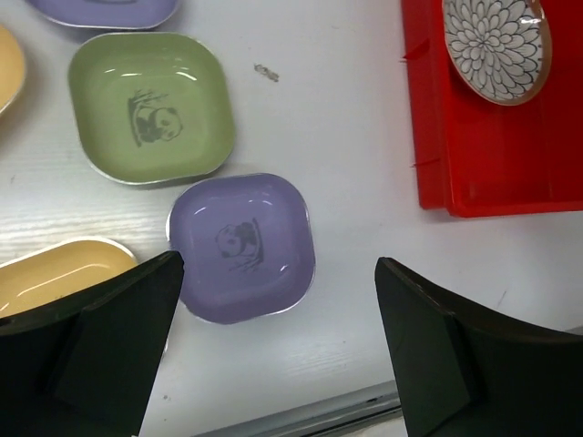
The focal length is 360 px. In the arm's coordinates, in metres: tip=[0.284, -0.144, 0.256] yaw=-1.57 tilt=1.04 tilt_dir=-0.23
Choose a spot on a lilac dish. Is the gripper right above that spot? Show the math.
Lilac dish: pixel (242, 246)
Where the gripper would land: (203, 260)
Offset right in the image ≈ 0.041 m
Offset up in the image ≈ 0.016 m
Image right, in the arm's axes = (cos(yaw), sin(yaw)) = (cos(-1.57), sin(-1.57)) = (0.001, -1.000)
Image up, in the arm's axes = (-sin(yaw), cos(yaw)) = (1.000, 0.001)
Move = offset right * image right + offset up * image up = 0.041 * (0.001, -1.000) + 0.016 * (1.000, 0.001) = (0.016, -0.041) m
New position = tip + move = (0.284, -0.144) + (0.016, -0.041) = (0.300, -0.185) m
Distance to move = sqrt(0.016^2 + (-0.041)^2) = 0.044 m
Lined up (within 0.02 m)? 0.044 >= 0.02, so no
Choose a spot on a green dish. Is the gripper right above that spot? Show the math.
Green dish: pixel (149, 106)
Where the gripper would land: (203, 260)
Offset right in the image ≈ -0.061 m
Offset up in the image ≈ 0.156 m
Image right, in the arm's axes = (cos(yaw), sin(yaw)) = (cos(-1.57), sin(-1.57)) = (0.001, -1.000)
Image up, in the arm's axes = (-sin(yaw), cos(yaw)) = (1.000, 0.001)
Move = offset right * image right + offset up * image up = -0.061 * (0.001, -1.000) + 0.156 * (1.000, 0.001) = (0.156, 0.061) m
New position = tip + move = (0.284, -0.144) + (0.156, 0.061) = (0.440, -0.083) m
Distance to move = sqrt(0.156^2 + 0.061^2) = 0.168 m
Lined up (within 0.02 m)? 0.168 >= 0.02, so no
